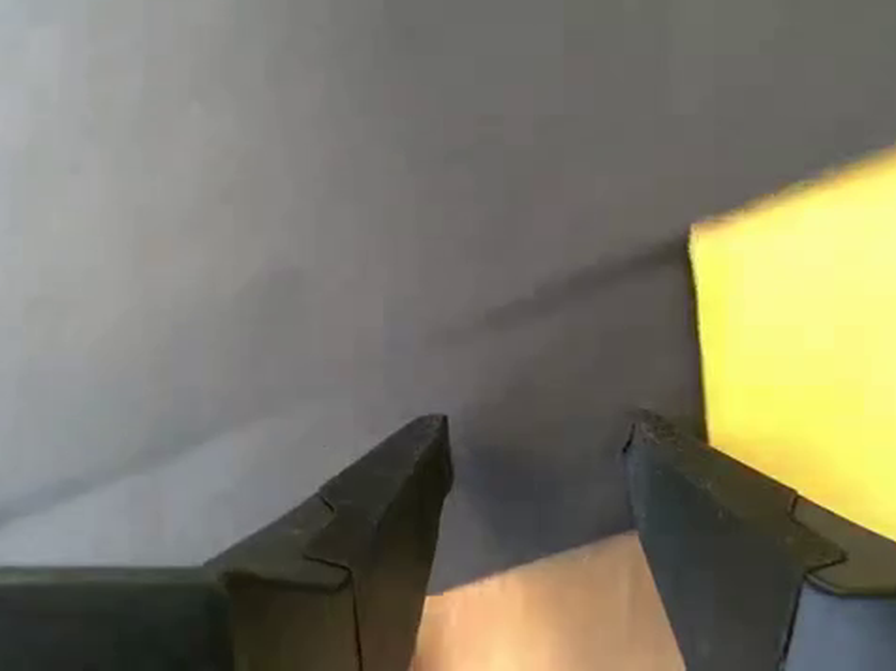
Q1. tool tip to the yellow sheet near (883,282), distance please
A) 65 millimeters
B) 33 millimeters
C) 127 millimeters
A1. A

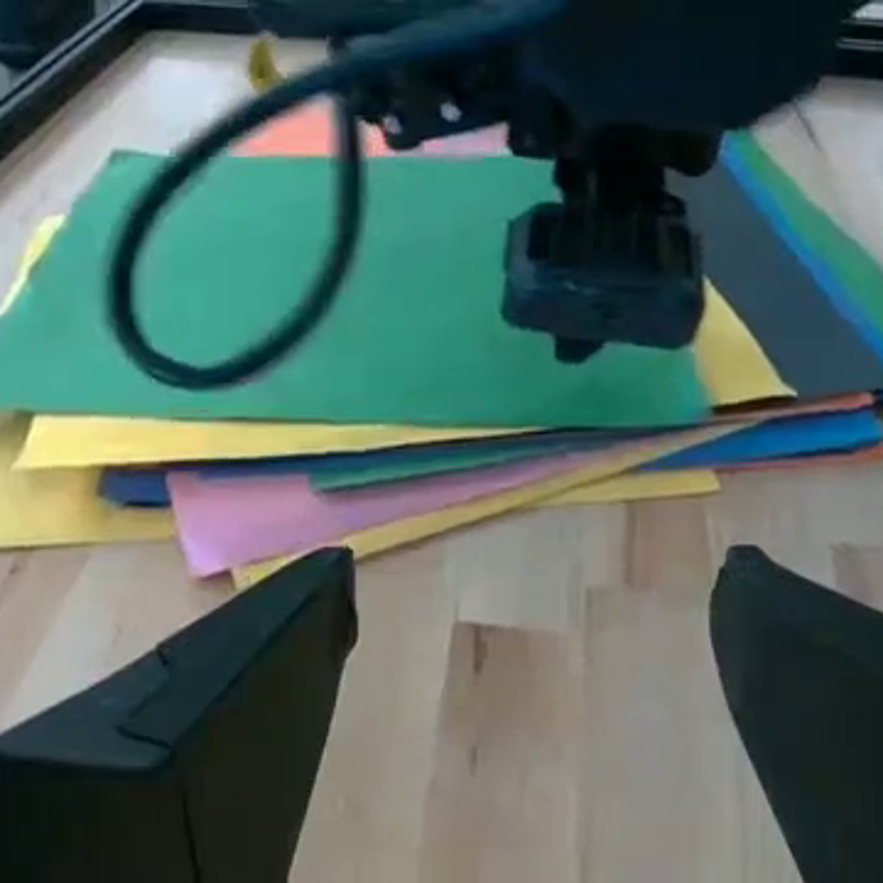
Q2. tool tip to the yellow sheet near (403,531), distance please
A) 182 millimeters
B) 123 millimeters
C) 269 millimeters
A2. A

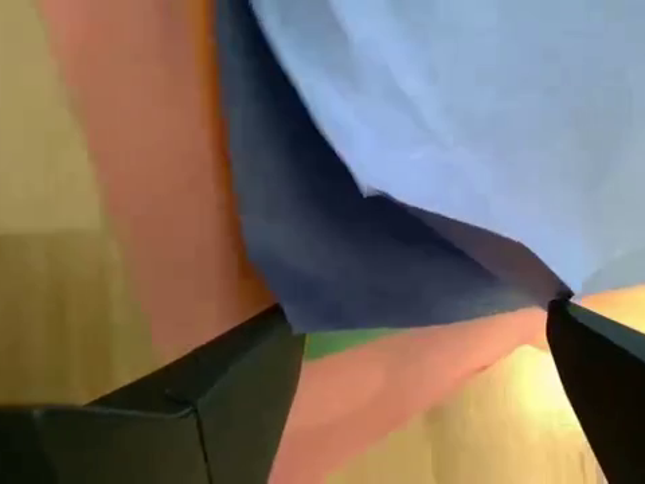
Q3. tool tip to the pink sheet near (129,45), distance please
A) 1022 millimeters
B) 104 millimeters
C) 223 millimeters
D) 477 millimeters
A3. B

